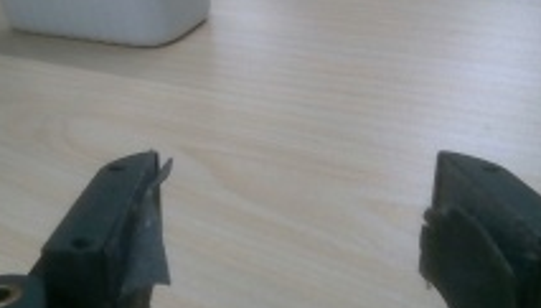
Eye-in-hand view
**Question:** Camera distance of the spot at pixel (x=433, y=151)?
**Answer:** 22.6 cm

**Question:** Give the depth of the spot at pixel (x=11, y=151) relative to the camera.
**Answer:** 24.7 cm

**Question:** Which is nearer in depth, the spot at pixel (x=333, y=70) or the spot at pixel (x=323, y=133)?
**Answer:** The spot at pixel (x=323, y=133)

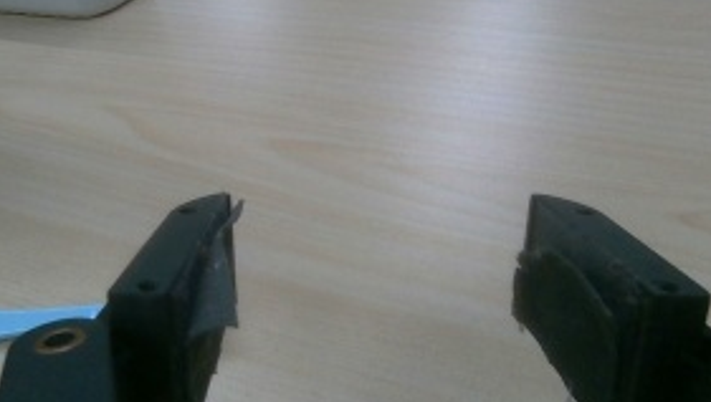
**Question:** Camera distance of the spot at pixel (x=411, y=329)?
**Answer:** 15.2 cm

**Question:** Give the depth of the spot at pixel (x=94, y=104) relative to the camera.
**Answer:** 24.9 cm

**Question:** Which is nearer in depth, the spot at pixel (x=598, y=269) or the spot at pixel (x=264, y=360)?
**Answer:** The spot at pixel (x=598, y=269)

